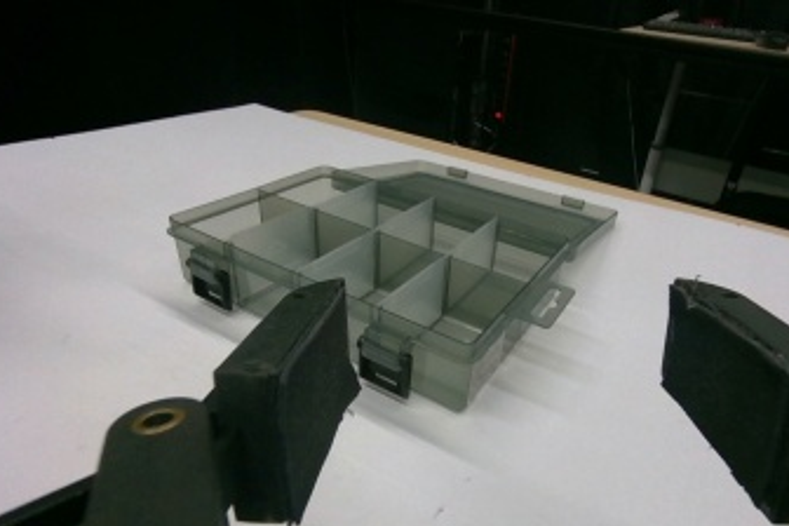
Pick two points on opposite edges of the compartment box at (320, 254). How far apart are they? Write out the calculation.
Physical size ≈ 22.0 cm
Edges: (171, 216), (558, 315)
Apparent size = √((558 - 171)² + (315 - 216)²) = 399 px
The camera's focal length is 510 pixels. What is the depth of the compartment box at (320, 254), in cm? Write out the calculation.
Distance = focal length × physical size / apparent size = 510 × 22.0 / 399 = 28.1 cm
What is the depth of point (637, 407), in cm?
25.0
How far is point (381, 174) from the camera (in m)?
0.450
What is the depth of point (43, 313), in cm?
26.8
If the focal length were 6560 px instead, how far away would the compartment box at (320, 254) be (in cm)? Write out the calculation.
Distance = focal length × physical size / apparent size = 6560 × 22.0 / 399 = 361.7 cm
